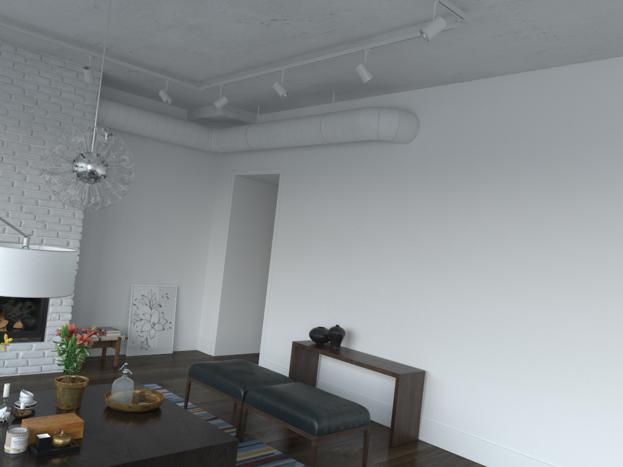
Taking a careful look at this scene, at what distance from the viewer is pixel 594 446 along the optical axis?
3800 millimetres

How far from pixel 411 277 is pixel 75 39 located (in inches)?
148

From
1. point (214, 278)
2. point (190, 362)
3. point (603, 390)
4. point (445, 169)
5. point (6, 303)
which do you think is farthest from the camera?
point (214, 278)

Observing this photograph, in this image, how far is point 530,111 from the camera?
4372 mm

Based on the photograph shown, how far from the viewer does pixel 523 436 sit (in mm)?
4161

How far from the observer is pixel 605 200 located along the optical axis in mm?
3900

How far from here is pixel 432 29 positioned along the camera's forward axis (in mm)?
3159

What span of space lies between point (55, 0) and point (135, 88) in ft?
7.58

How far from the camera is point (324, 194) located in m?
5.99

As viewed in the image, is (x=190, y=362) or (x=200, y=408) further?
(x=190, y=362)

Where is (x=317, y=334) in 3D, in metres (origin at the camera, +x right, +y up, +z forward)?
(0.06, -1.02, 5.44)

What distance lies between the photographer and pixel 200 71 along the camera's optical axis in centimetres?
541

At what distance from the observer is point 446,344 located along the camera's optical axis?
4.72 meters

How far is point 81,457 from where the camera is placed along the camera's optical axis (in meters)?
2.76

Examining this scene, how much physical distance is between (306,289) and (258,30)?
290 centimetres

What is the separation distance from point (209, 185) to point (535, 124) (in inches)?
177

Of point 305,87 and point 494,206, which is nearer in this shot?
point 494,206

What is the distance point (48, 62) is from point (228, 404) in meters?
3.84

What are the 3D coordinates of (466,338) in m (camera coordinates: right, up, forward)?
(1.32, -0.89, 4.59)

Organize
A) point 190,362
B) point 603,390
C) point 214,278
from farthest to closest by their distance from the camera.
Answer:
1. point 214,278
2. point 190,362
3. point 603,390

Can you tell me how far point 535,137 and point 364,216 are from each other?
184 centimetres

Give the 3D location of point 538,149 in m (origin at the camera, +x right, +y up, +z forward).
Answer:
(1.81, 0.67, 4.29)

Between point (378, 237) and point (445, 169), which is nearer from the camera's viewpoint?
point (445, 169)
